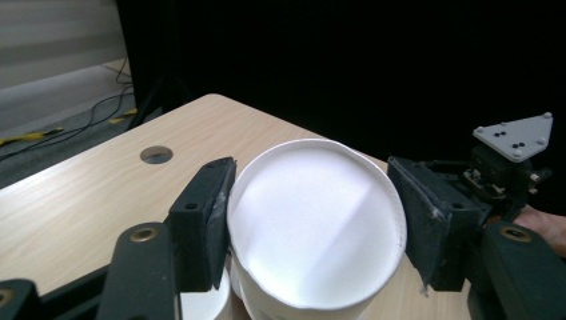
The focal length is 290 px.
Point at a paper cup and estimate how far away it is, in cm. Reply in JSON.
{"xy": [317, 228], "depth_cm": 8.3}
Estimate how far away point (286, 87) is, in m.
1.173
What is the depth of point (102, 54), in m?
1.566
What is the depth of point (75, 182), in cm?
39.2
